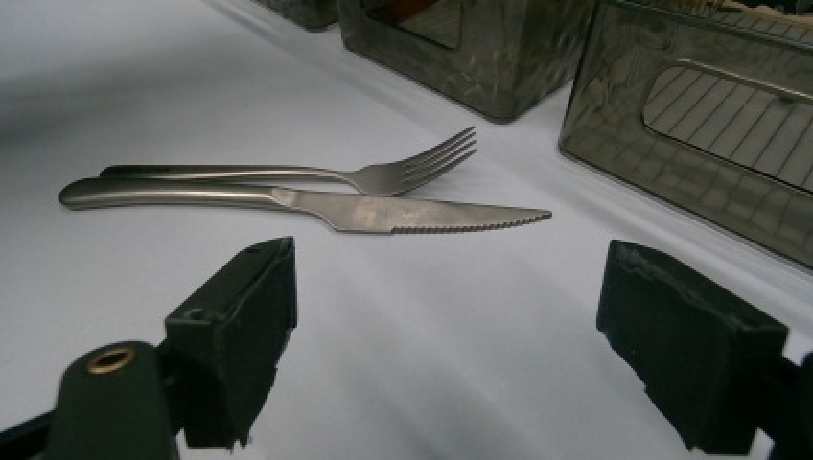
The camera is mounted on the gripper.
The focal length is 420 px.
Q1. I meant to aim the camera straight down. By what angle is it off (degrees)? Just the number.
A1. 42

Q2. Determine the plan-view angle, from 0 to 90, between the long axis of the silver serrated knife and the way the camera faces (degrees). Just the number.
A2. 80

